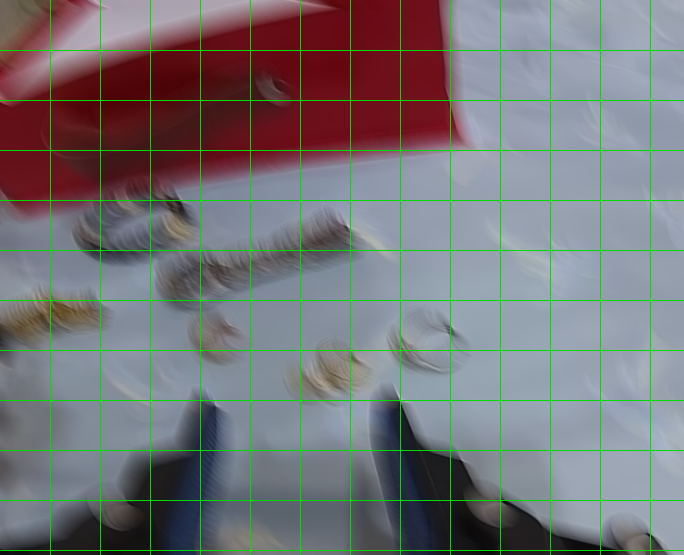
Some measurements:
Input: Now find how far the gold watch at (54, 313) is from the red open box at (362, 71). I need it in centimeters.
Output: roughly 20.0 cm
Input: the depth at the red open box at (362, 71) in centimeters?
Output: roughly 24.2 cm
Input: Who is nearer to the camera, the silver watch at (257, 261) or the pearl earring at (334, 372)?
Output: the pearl earring
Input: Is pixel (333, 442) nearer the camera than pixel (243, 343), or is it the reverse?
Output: pixel (333, 442)
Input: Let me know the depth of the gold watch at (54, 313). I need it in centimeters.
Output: roughly 22.3 cm
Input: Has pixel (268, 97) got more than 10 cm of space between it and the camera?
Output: yes
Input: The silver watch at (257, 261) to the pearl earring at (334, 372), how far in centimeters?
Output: roughly 7.0 cm
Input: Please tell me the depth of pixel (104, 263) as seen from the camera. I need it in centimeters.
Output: roughly 25.4 cm
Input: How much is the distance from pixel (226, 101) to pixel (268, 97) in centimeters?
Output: roughly 2.2 cm
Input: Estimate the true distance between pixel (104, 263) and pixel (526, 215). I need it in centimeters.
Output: roughly 22.0 cm
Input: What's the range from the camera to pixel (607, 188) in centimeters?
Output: roughly 22.7 cm
